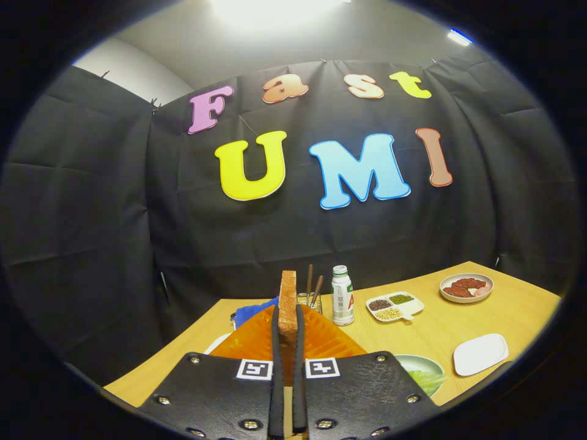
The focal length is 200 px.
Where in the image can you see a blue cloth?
(254, 311)

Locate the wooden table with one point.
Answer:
(443, 332)

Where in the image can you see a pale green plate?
(423, 368)

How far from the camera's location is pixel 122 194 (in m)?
0.683

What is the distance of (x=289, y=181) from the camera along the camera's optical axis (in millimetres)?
749

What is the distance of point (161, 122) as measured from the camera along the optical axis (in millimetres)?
831

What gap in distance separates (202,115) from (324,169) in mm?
701

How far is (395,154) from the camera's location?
27.08 inches

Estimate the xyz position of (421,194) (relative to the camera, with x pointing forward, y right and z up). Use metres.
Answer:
(0.680, 0.513, 0.122)

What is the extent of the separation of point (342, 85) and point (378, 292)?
41.19 inches

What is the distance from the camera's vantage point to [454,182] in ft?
2.156

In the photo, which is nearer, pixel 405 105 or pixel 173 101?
pixel 405 105

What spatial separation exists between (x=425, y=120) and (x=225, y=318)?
1.267m

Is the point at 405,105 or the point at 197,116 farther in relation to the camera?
the point at 197,116

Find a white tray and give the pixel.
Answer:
(480, 354)

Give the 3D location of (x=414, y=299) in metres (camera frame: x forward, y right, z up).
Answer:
(0.500, 0.384, -0.283)

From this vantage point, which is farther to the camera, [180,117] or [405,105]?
[180,117]

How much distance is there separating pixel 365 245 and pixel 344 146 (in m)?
0.446

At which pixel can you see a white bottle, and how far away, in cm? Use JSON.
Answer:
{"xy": [342, 296], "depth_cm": 47.4}

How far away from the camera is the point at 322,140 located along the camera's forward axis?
732 millimetres

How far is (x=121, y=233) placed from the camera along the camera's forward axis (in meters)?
0.662

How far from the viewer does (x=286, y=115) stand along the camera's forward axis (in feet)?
2.476

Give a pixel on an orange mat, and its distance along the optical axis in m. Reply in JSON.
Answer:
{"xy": [320, 340], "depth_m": 0.089}
